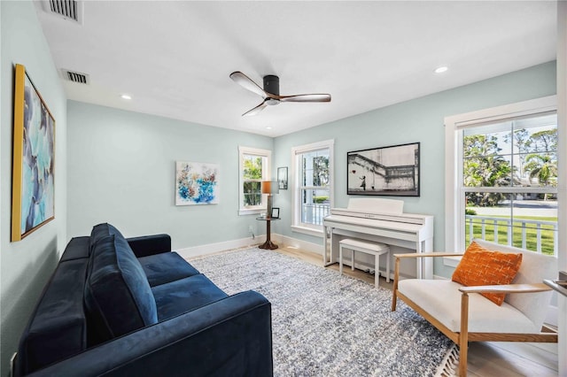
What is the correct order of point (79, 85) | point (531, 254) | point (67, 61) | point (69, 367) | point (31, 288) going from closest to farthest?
1. point (69, 367)
2. point (31, 288)
3. point (531, 254)
4. point (67, 61)
5. point (79, 85)

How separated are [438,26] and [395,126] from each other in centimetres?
163

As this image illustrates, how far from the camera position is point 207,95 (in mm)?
2951

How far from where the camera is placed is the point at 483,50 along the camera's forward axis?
1.98 m

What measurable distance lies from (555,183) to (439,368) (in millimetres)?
2073

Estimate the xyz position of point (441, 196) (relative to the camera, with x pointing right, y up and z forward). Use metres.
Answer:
(1.95, -0.09, 2.82)

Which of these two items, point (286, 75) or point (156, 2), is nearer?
point (156, 2)

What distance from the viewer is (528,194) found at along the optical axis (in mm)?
2318

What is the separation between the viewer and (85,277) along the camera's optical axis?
1.31 m

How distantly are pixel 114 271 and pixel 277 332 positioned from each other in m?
1.51

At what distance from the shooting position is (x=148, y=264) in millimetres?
2275

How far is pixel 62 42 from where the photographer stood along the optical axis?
1889 mm

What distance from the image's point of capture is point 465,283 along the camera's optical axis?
6.33 ft

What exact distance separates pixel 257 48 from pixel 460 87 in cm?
238

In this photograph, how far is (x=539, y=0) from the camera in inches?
58.0

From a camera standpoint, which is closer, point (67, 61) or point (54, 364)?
point (54, 364)

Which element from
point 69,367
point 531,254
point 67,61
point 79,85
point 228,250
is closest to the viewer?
point 69,367

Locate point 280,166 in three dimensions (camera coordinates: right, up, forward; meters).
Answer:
(-0.07, 0.49, 5.16)

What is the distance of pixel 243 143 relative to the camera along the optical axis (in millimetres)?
4820

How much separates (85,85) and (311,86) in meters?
2.63

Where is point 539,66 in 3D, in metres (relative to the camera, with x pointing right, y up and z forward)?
(2.43, 1.16, 2.17)

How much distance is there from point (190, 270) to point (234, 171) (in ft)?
9.08
